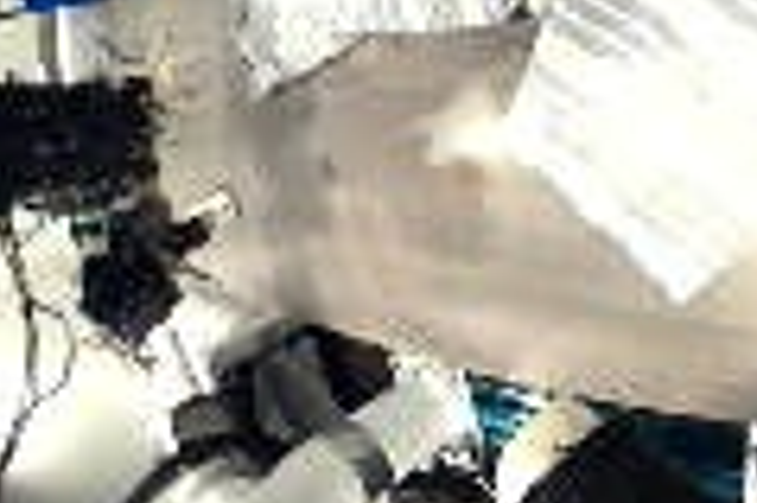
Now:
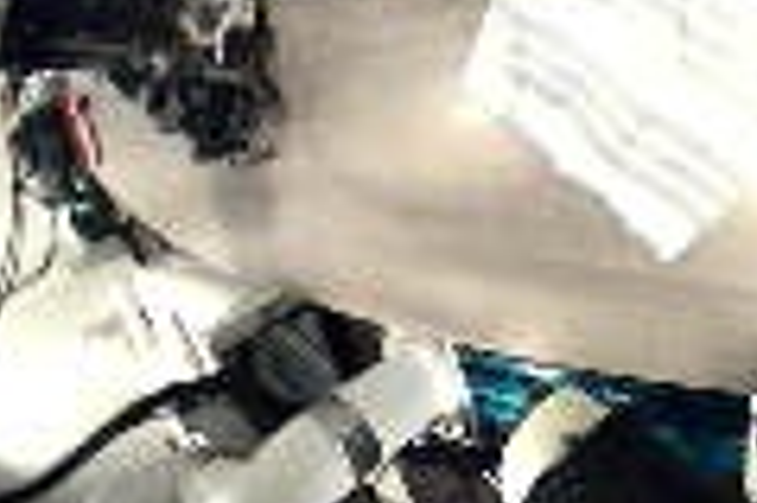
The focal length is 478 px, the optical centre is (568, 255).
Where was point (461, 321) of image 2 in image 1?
[481, 356]
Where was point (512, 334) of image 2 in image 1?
[530, 369]
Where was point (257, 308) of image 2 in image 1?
[256, 331]
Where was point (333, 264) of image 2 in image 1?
[360, 299]
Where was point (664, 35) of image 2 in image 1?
[685, 102]
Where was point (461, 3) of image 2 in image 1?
[499, 62]
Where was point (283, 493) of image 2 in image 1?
out of view
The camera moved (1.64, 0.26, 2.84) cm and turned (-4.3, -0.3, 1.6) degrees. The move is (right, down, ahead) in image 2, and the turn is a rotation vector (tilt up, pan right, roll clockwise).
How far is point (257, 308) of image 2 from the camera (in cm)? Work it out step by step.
Same point in image 1: (256, 331)
Lens distortion: too large to triangulate
Depth by eye ≈ 163.3 cm
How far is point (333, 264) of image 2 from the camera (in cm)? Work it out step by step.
Same point in image 1: (360, 299)
Lens distortion: too large to triangulate
Depth by eye ≈ 44.2 cm
